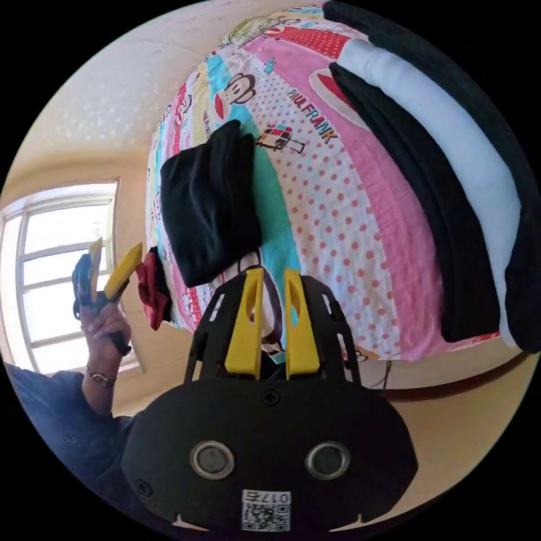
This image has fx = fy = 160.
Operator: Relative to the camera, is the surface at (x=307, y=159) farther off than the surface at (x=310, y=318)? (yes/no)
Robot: yes
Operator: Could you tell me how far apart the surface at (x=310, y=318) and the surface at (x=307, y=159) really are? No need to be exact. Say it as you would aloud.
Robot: eight inches
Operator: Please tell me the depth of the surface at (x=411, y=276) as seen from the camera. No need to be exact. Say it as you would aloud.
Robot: five inches
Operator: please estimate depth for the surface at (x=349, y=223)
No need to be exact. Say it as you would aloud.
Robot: six inches
